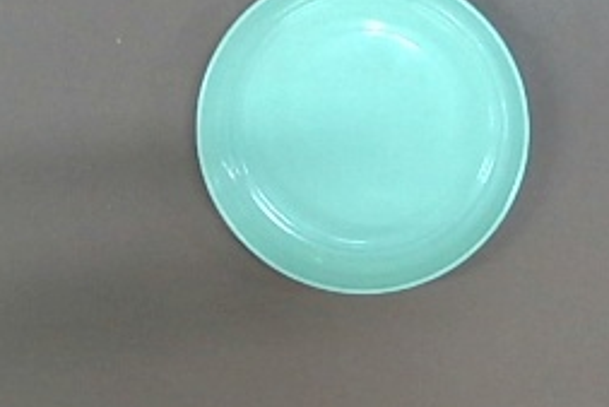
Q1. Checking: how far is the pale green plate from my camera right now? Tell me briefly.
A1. Maybe 22.6 inches.

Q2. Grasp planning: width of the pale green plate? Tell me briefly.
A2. Looks like 7.8 inches.

